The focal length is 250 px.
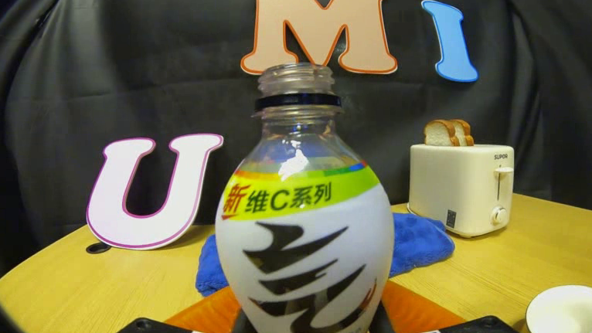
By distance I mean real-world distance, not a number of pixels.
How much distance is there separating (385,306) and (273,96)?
0.401ft

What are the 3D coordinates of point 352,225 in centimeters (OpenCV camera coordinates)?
(1.8, 2.2, 7.7)

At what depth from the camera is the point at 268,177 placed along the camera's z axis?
85 mm

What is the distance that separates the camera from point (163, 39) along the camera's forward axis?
56.5cm

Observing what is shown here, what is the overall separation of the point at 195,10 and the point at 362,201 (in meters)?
0.782

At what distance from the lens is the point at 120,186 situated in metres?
0.540

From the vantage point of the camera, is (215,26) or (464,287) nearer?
(464,287)

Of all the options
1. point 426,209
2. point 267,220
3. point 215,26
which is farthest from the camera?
point 215,26

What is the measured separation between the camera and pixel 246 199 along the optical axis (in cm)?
8.3

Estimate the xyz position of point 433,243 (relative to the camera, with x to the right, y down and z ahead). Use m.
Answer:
(0.215, 0.139, 0.328)

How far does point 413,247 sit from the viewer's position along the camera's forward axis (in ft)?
1.086

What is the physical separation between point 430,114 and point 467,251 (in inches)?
20.47

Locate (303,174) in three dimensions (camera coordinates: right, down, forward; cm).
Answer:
(0.2, 0.3, 8.3)

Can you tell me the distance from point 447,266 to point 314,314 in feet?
1.082

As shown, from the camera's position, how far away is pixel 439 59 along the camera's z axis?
641 mm

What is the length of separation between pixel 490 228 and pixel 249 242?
48.7 centimetres

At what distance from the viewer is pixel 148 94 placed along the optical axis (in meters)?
0.604

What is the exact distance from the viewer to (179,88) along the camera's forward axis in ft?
2.005

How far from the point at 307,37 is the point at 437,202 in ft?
1.869

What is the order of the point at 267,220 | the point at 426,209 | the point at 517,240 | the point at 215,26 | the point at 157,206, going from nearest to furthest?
1. the point at 267,220
2. the point at 517,240
3. the point at 426,209
4. the point at 215,26
5. the point at 157,206

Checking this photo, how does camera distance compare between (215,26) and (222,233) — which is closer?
(222,233)

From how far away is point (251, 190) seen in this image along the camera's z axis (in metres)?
0.084

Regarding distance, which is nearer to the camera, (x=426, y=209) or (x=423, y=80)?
(x=426, y=209)
